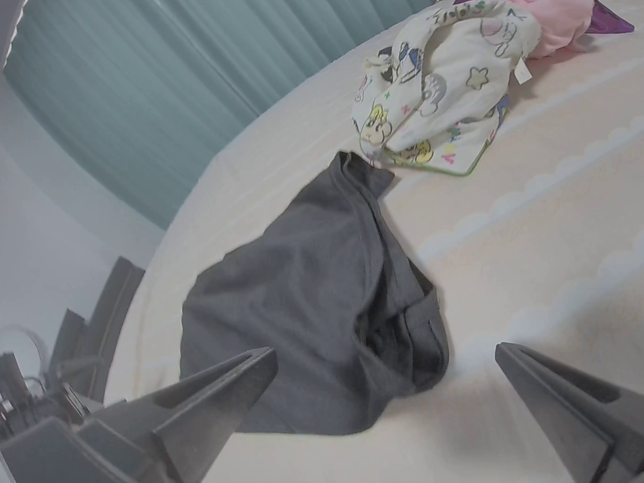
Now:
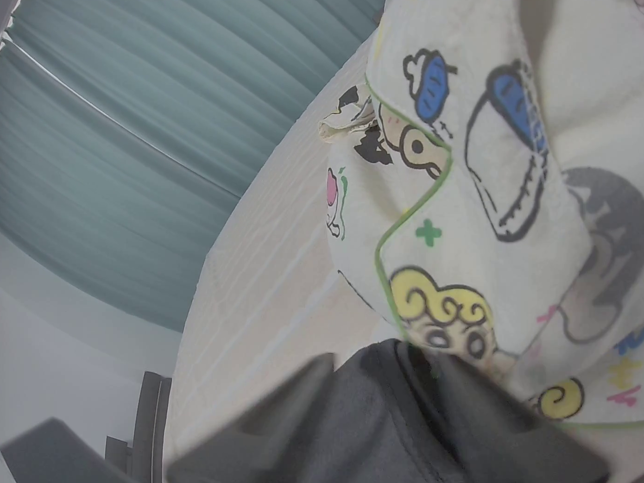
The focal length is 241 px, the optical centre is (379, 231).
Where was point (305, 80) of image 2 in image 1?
[350, 28]
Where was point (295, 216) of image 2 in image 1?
[323, 119]
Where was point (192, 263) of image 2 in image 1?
[195, 164]
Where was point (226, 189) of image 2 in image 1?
[248, 104]
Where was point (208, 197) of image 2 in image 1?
[230, 107]
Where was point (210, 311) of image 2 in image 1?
[221, 186]
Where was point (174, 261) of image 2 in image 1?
[179, 158]
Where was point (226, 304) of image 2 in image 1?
[243, 176]
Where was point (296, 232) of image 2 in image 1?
[322, 127]
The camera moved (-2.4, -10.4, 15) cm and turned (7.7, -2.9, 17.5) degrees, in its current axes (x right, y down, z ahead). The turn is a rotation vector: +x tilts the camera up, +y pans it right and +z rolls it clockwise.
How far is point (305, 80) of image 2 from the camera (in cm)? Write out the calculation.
Same point in image 1: (350, 28)
Lens distortion: too large to triangulate
Estimated depth: about 116.8 cm
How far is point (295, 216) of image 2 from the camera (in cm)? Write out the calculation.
Same point in image 1: (323, 119)
Lens distortion: too large to triangulate
Estimated depth: about 33.9 cm
